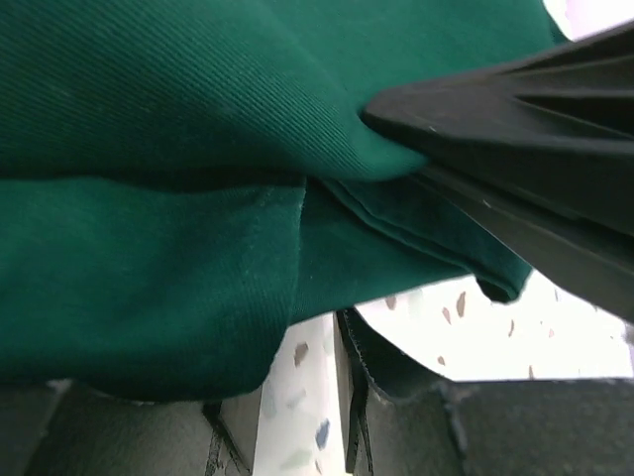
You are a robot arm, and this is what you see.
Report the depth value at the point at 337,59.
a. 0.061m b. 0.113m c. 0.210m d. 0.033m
b.

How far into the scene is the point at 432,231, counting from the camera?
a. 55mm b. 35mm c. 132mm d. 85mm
c.

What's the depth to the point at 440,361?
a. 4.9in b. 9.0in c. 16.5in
b.

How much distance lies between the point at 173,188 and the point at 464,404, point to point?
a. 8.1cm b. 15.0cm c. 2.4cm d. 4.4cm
a.

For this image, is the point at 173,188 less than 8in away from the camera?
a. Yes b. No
a.

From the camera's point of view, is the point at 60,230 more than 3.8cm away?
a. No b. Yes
b.

